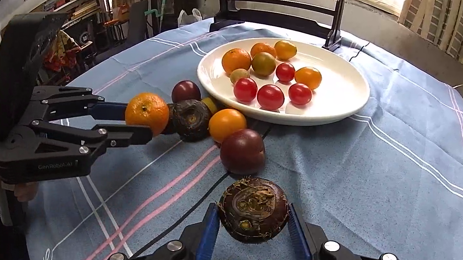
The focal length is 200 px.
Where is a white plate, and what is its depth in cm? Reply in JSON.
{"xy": [342, 94], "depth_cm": 27.0}
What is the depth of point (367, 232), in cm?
14.8
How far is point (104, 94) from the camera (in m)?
0.28
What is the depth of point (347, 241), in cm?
14.3
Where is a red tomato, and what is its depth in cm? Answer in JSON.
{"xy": [269, 97], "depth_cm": 21.9}
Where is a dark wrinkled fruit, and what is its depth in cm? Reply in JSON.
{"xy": [253, 206], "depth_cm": 11.0}
